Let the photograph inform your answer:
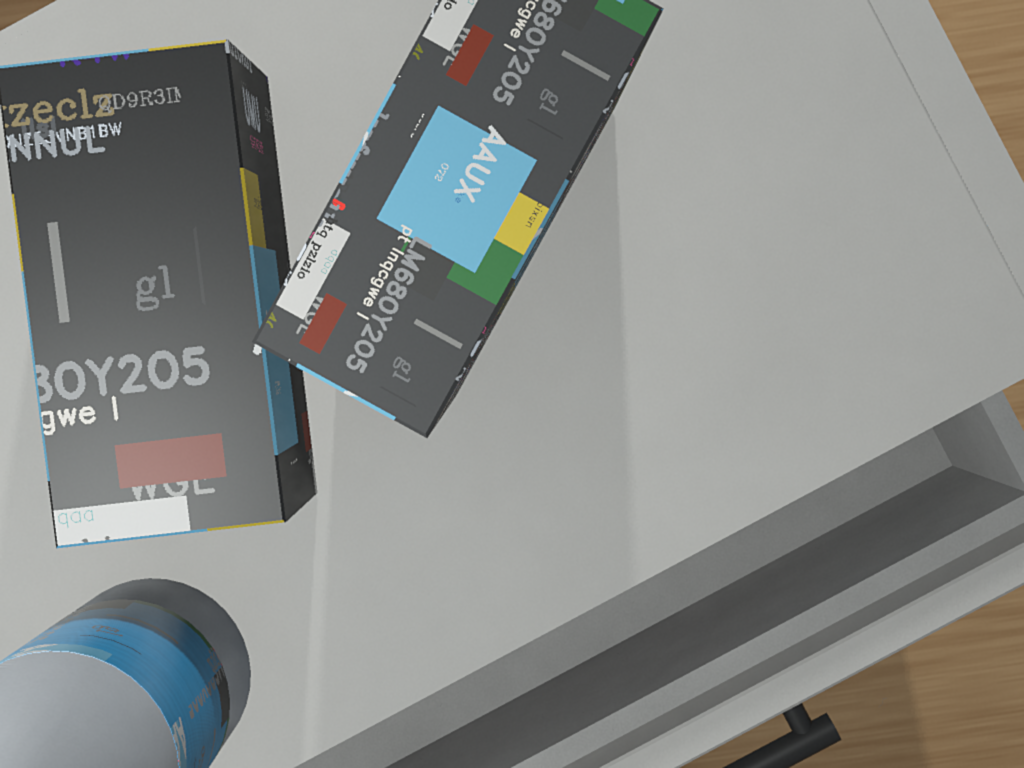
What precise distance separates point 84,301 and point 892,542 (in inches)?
11.67

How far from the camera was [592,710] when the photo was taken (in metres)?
0.600

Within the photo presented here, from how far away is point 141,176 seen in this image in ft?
1.500

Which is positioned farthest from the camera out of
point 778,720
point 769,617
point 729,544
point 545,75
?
point 778,720

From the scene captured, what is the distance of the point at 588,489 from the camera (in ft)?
1.759

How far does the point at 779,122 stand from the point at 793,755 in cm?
22.7

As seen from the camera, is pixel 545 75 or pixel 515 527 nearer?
pixel 545 75

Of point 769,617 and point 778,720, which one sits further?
point 778,720

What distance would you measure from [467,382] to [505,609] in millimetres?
71

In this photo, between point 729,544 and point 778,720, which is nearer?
point 729,544

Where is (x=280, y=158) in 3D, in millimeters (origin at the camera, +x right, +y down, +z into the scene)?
(-70, -68, 532)

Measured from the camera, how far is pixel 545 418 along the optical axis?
53.5 cm

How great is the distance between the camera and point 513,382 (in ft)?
1.755

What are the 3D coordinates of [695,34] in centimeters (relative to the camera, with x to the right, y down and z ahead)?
(5.6, -10.6, 53.0)

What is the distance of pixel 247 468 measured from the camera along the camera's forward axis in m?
0.461

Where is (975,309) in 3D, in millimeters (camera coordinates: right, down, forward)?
(141, -23, 534)

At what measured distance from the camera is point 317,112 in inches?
20.93

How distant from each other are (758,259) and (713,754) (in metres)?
0.527

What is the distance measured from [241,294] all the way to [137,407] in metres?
0.040

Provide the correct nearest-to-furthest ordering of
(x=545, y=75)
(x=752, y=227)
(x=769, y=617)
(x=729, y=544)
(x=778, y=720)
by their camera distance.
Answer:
(x=545, y=75) → (x=752, y=227) → (x=769, y=617) → (x=729, y=544) → (x=778, y=720)

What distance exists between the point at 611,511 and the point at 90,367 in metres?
0.166

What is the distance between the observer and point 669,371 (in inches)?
21.05

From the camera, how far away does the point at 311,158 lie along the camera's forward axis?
0.532 metres
